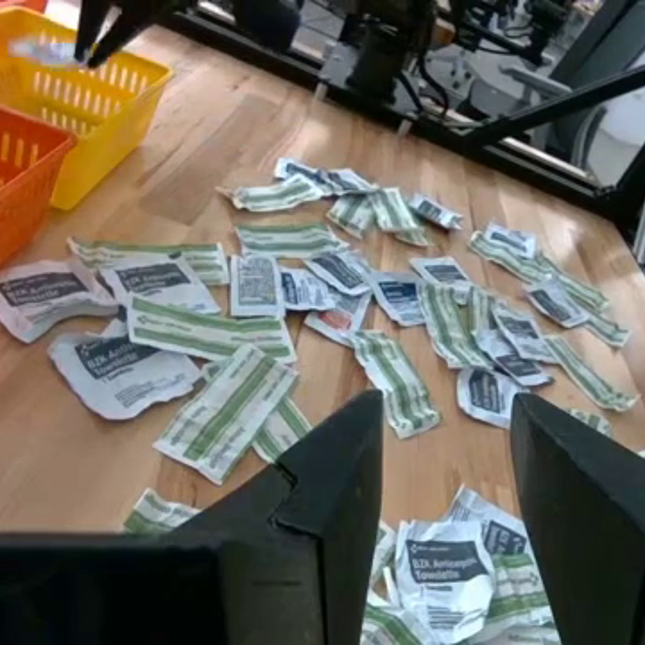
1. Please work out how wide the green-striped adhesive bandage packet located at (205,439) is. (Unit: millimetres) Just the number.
34
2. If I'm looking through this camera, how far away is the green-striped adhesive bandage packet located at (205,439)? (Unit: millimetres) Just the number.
267
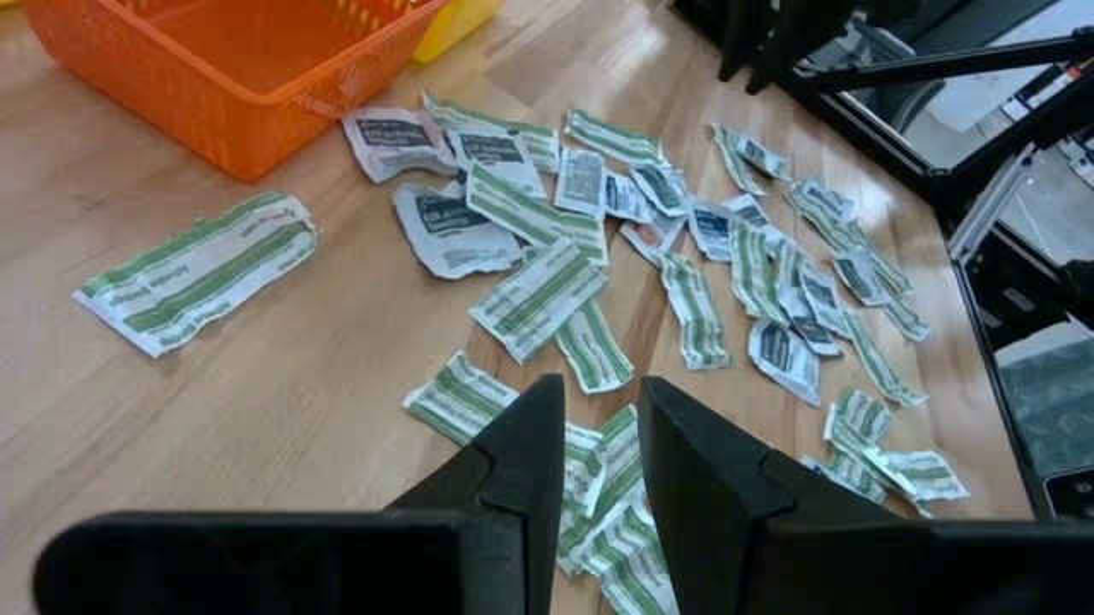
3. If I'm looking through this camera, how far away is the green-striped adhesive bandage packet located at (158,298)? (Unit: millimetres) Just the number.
192
